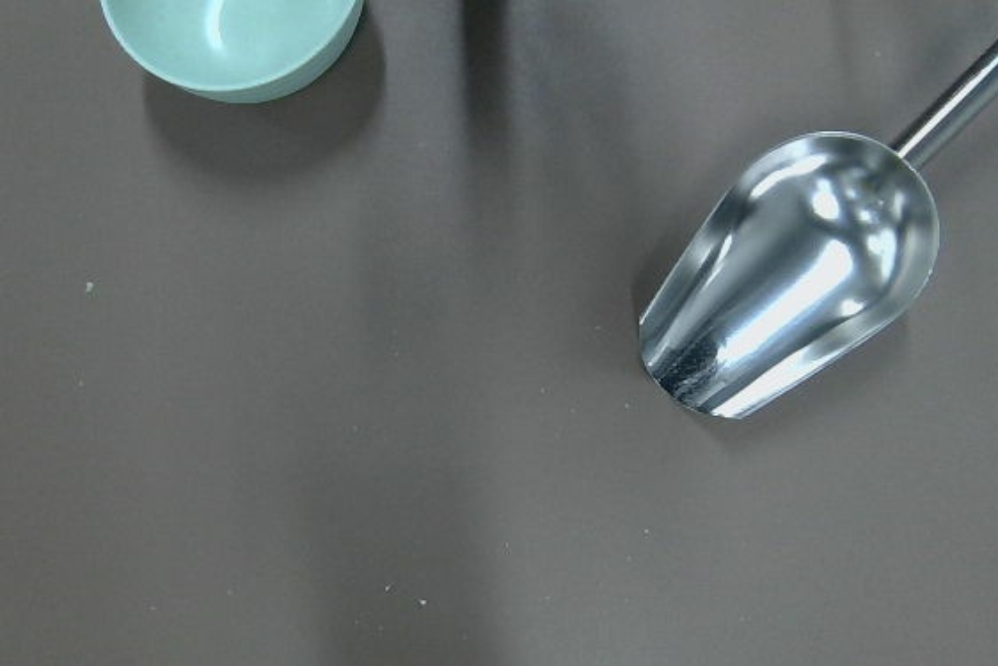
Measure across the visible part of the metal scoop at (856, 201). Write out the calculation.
Actual size ~ 9.0 cm
Edges: (812, 133), (918, 295)
Size in pixels = sqrt((918 - 812)**2 + (295 - 133)**2) = 194 px
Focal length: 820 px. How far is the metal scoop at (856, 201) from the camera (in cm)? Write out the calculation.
Depth = focal length * actual size / size in pixels = 820 * 9.0 / 194 = 38.0 cm
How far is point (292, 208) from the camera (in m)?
0.441
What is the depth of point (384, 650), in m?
0.413
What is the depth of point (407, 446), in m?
0.423
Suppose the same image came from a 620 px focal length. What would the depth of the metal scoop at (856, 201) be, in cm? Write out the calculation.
Depth = focal length * actual size / size in pixels = 620 * 9.0 / 194 = 28.8 cm
